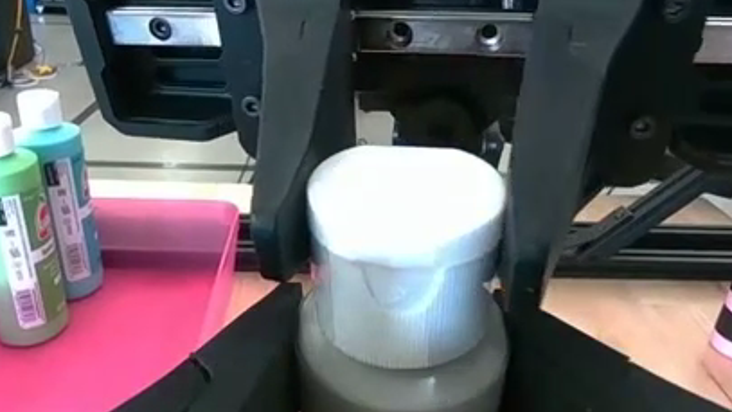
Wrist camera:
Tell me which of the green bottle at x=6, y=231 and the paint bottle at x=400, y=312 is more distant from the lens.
The green bottle
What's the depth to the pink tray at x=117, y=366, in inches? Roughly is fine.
16 in
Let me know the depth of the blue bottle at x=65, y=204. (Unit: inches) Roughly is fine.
16 in
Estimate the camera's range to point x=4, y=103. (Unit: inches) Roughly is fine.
130 in
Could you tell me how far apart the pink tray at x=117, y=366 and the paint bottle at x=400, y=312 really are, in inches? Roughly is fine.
15 in
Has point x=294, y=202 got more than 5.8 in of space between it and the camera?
No
